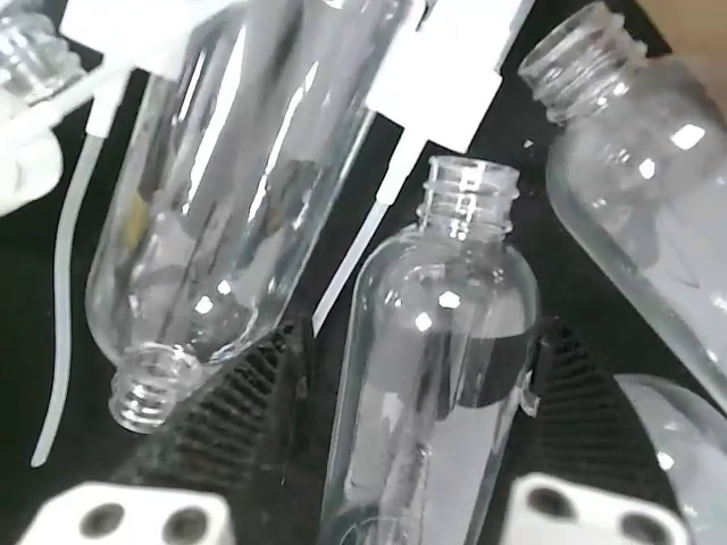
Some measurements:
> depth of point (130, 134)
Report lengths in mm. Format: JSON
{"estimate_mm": 120}
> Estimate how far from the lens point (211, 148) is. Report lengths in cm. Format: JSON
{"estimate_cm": 10.1}
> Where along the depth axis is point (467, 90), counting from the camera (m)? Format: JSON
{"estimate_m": 0.105}
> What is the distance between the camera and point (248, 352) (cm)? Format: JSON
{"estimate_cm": 11.3}
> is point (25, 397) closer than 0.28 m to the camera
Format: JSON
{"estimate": true}
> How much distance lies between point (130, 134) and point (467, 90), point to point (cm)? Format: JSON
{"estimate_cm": 7.7}
